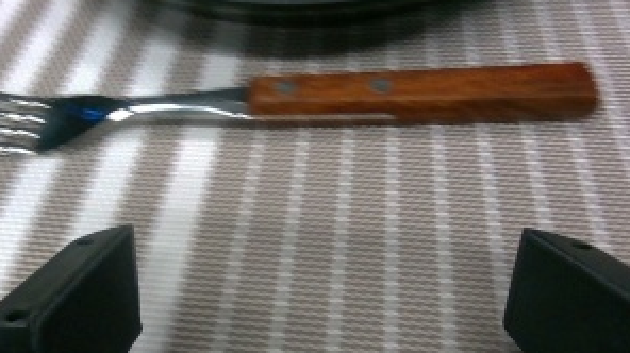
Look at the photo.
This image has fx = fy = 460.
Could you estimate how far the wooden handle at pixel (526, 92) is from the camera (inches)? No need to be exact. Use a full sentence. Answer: The distance between the lens and the wooden handle at pixel (526, 92) is 5 in.
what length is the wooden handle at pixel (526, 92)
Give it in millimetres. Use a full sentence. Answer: Physically, the wooden handle at pixel (526, 92) is about 95 mm in length.
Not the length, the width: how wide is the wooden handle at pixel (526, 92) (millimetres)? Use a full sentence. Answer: The physical width of the wooden handle at pixel (526, 92) comes out to 14 mm.
